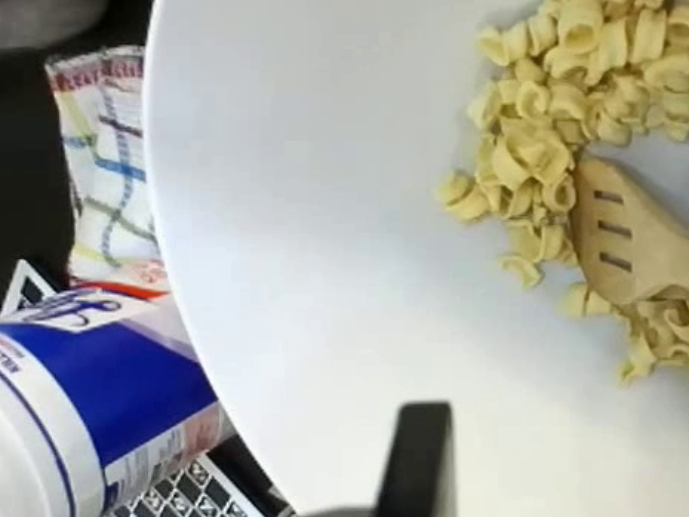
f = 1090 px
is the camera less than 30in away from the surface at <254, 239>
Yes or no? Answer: yes
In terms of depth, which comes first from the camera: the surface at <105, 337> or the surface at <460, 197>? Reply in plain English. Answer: The nearer one is the surface at <460, 197>.
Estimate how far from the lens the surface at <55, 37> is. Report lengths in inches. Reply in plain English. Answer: The depth is 25.8in.
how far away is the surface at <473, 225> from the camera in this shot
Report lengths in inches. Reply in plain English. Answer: 18.4in from the camera.
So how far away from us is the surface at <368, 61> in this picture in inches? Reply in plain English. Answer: 16.7in from the camera.
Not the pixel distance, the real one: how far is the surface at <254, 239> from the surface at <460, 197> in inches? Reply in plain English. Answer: Roughly 3.5in in a straight line.
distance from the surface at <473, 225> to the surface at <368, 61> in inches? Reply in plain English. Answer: About 3.4in, straight-line.
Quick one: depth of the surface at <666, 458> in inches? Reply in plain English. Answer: It's 16.5in away.
